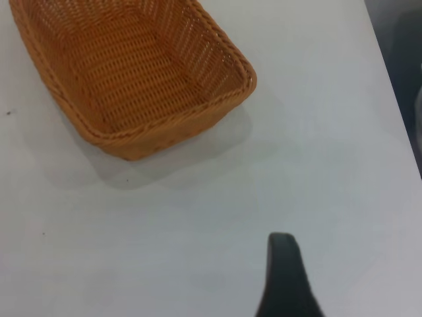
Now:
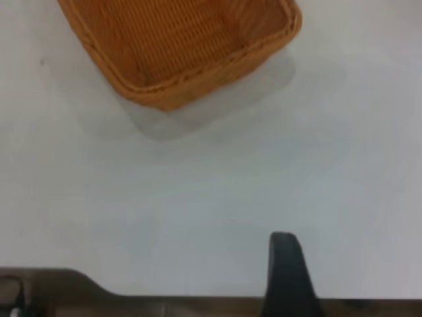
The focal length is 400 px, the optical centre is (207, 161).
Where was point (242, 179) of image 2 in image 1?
[204, 227]
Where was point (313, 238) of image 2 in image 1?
hidden
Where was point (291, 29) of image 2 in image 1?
[247, 87]
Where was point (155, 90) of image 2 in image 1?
[121, 137]
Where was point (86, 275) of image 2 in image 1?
out of view
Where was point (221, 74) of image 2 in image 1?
[184, 124]
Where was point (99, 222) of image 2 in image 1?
[56, 271]
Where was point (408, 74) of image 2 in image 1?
[352, 132]
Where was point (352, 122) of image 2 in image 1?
[305, 173]
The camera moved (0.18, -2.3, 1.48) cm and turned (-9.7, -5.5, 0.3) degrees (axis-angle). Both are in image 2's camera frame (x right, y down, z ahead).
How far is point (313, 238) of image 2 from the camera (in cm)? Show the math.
Same point in image 1: hidden, so can't triangulate
Estimated depth ≈ 40.5 cm
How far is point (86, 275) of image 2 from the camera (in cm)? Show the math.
Same point in image 1: out of view, so can't triangulate
Estimated depth ≈ 39.7 cm
